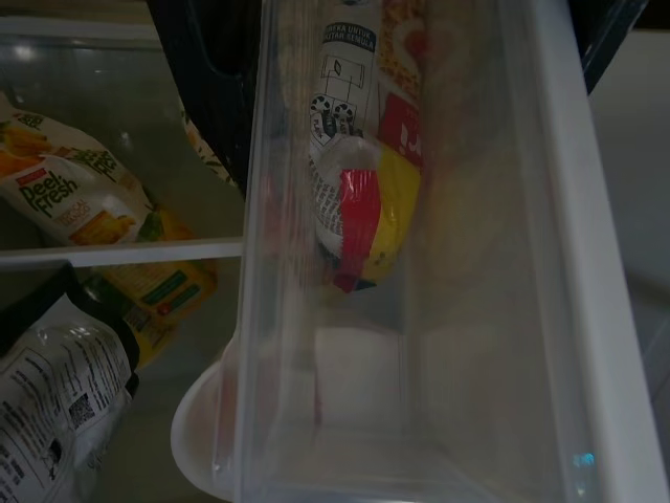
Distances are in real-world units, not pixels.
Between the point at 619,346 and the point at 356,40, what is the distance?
66 millimetres

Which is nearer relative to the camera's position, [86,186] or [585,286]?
[585,286]

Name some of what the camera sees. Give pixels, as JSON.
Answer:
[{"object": "container", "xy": [419, 315]}]

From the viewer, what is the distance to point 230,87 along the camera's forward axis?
0.063 meters

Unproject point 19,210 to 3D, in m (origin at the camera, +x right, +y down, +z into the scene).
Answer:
(-0.164, -0.025, 0.212)

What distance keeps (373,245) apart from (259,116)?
1.16 inches

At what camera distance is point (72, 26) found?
0.220 meters

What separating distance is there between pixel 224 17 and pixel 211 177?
224 millimetres

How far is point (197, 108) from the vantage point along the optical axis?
66 mm

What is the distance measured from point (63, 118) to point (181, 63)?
230 millimetres

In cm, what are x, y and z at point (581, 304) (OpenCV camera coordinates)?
(3.1, 0.6, 5.3)

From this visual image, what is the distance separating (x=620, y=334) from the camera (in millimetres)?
52

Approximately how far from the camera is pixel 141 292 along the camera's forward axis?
0.251 meters

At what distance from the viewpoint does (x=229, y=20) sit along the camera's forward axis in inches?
2.45

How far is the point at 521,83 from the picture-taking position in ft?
0.208

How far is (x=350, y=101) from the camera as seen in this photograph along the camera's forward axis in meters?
0.074
